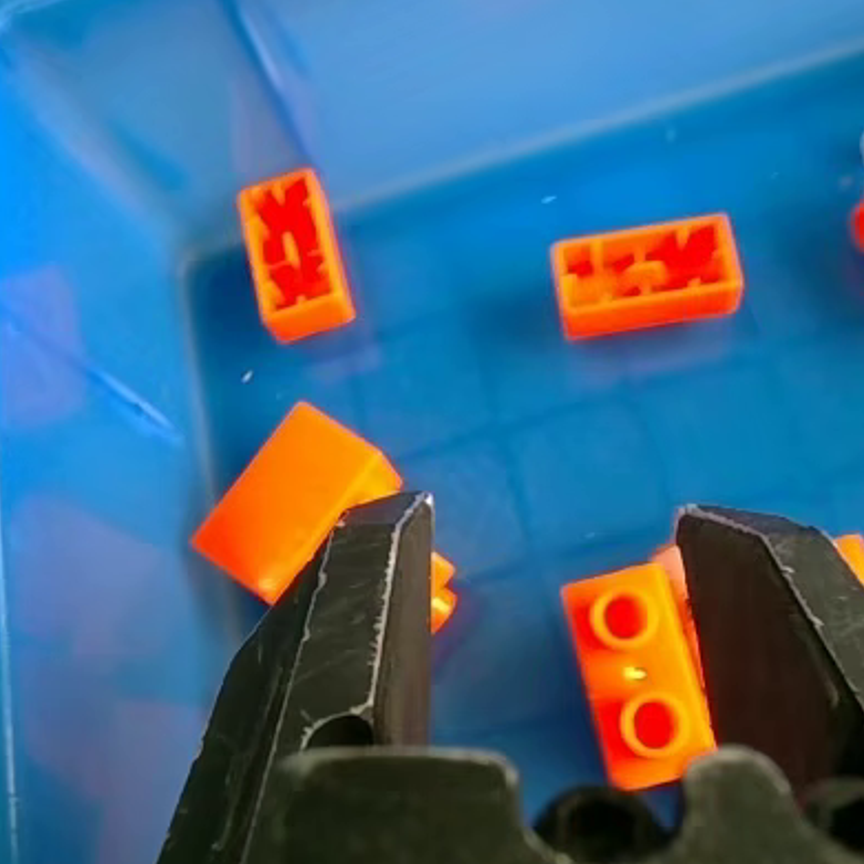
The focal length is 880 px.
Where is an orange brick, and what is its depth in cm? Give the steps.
Pixel: (635, 664)
Edge pixels: (617, 570), (671, 780)
Apparent span = √((671 - 617)² + (780 - 570)²) = 217 px
Physical span ≈ 3.4 cm
Depth = focal length · physical span / apparent span = 880 · 3.4 / 217 = 13.8 cm
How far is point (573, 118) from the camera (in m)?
0.192
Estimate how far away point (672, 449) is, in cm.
17.4
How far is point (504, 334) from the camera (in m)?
0.186
